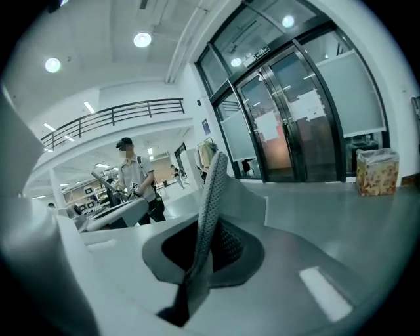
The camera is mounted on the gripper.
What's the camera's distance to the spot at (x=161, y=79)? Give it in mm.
~3139 mm
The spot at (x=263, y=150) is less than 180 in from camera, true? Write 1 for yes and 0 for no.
1
